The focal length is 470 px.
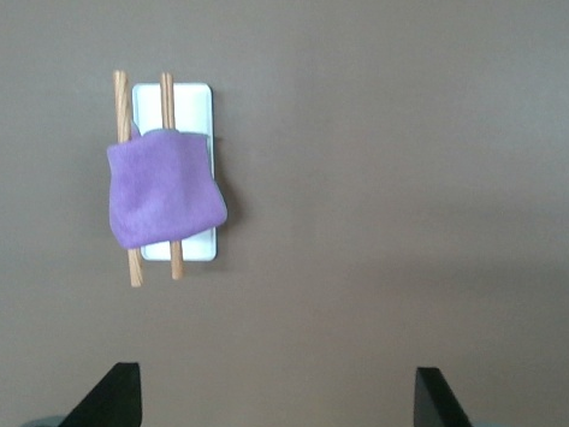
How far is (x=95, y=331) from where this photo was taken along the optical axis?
27.56 inches

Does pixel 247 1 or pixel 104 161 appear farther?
pixel 104 161

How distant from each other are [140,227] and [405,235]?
346mm

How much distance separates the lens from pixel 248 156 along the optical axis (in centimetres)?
64.1

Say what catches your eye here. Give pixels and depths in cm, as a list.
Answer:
- towel (161, 187): 53.4 cm

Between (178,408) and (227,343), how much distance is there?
13.1cm

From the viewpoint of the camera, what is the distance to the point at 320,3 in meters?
0.60

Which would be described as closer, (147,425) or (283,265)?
(283,265)

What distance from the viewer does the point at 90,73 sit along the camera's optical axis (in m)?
0.65

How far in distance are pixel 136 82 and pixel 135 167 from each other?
18.1 centimetres

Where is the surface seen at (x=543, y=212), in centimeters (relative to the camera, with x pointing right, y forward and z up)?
(35.1, 61.3, 0.2)

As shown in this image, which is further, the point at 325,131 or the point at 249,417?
the point at 249,417

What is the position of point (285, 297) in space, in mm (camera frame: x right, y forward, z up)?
(2, 665, -120)

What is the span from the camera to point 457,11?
1.928 ft

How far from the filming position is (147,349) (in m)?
0.70

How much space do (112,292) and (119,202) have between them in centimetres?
22.0

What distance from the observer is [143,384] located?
0.70m

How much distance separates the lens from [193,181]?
55.9cm
